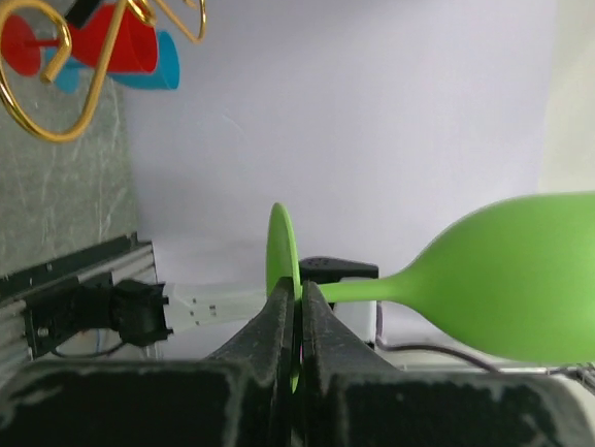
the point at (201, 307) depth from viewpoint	57 cm.
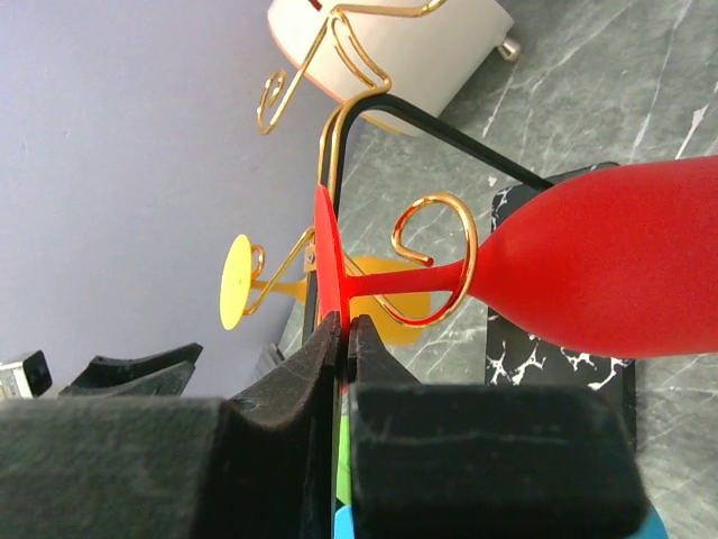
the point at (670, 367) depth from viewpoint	35 cm.
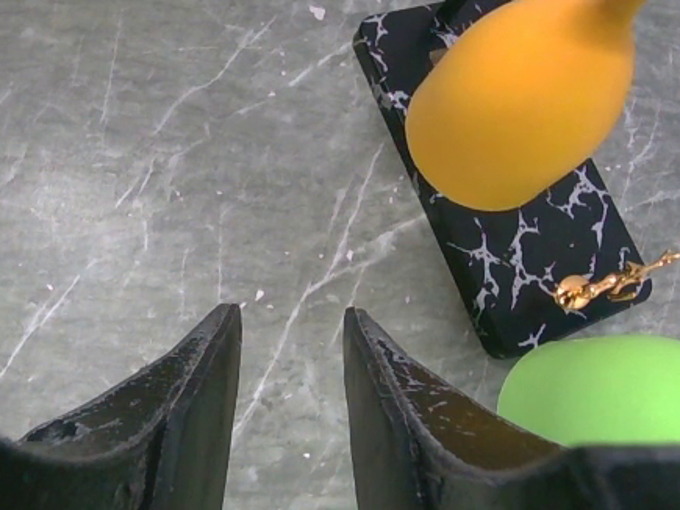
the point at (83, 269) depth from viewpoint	36 cm.
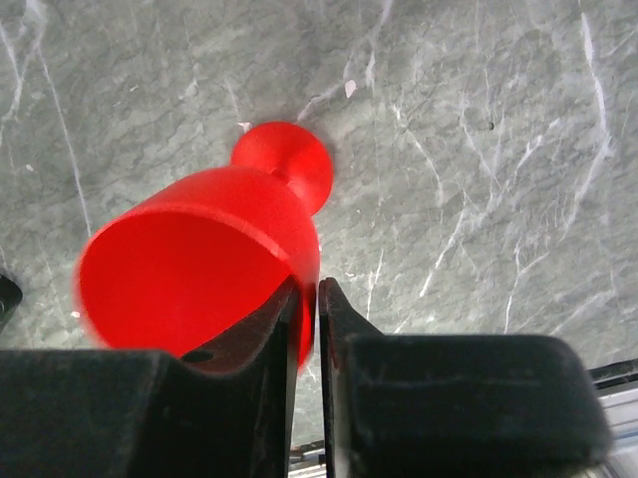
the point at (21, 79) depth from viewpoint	26 cm.
